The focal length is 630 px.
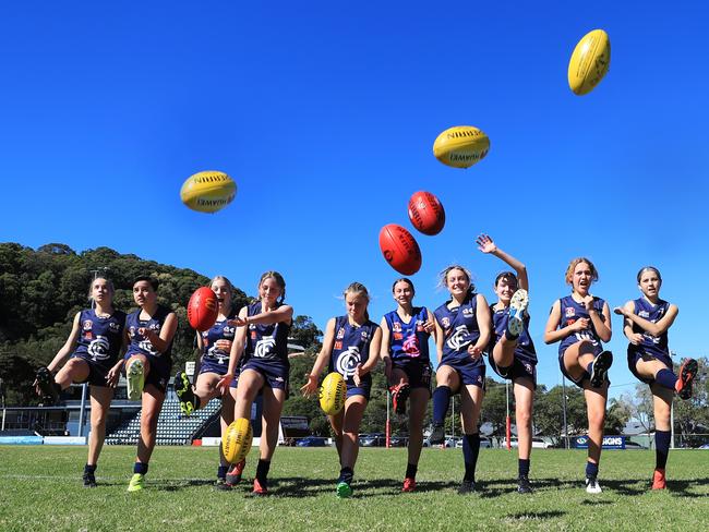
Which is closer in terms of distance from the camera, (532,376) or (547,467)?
(532,376)

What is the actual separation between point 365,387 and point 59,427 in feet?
228

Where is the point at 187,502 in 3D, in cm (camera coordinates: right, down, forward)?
(-149, 210, 557)

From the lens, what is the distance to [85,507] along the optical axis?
17.2 ft

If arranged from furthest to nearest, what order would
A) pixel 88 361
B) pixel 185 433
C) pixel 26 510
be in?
pixel 185 433, pixel 88 361, pixel 26 510

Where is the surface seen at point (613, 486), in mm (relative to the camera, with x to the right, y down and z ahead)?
(2883, 2458, 6973)

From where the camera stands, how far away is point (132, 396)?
655 centimetres

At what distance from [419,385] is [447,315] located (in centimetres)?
82

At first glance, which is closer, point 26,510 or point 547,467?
point 26,510

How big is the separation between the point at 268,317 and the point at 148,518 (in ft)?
8.03

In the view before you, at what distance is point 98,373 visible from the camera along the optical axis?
7.23 metres

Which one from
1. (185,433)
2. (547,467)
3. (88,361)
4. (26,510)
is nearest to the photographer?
(26,510)

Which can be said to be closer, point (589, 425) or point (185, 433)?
point (589, 425)

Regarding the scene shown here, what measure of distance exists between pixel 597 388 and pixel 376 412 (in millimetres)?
68641

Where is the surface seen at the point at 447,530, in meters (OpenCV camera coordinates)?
(0.61, 1.73, 4.10)

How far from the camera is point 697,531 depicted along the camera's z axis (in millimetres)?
4043

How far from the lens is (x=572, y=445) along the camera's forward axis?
224 feet

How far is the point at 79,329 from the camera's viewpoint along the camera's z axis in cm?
741

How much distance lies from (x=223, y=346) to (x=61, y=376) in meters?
1.78

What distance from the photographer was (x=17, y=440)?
3894 cm

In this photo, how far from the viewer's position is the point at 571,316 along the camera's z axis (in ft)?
22.2

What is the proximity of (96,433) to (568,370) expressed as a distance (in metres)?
5.33

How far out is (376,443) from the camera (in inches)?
2149
